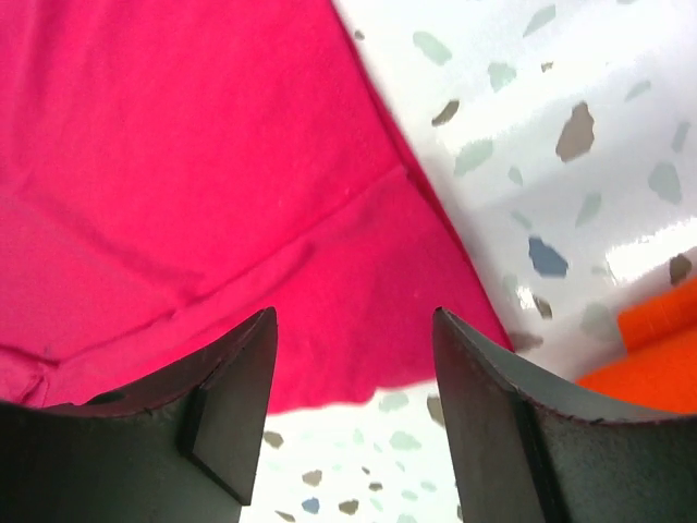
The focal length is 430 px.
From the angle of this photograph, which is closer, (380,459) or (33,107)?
(380,459)

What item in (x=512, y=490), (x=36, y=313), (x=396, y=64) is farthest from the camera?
(x=36, y=313)

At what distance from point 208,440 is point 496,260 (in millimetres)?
154

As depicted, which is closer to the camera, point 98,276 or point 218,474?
point 218,474

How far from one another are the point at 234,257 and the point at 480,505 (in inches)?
7.96

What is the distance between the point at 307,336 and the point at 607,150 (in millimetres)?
176

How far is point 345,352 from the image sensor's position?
0.24 m

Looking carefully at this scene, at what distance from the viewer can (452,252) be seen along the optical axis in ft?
0.66

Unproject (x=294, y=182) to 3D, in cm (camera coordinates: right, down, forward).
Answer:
(-3.3, -4.5, 22.6)

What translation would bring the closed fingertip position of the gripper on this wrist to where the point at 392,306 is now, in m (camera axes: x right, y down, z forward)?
(0.020, 0.002, 0.073)

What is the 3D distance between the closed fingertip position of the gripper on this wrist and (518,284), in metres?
0.09

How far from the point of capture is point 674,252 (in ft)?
0.55

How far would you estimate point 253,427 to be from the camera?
0.380 feet

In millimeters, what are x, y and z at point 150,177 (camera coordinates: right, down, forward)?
(-129, -57, 267)

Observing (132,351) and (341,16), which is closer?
(341,16)

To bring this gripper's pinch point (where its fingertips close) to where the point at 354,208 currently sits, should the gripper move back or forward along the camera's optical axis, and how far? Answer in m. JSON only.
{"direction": "forward", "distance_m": 0.064}

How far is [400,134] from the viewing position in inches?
7.80

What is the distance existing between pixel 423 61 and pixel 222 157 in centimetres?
12.1

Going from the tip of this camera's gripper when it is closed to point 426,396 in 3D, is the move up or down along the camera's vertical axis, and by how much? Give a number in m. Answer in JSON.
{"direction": "down", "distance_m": 0.052}

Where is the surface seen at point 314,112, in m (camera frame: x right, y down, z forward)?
(-0.021, -0.076, 0.210)

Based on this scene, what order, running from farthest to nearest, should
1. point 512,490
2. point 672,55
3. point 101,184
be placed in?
point 101,184 → point 672,55 → point 512,490

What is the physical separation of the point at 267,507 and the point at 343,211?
0.798 ft

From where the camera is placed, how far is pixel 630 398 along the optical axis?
0.501ft

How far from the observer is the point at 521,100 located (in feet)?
0.57

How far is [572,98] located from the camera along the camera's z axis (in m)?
0.17

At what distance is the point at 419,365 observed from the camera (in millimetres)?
227

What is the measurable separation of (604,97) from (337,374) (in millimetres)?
189
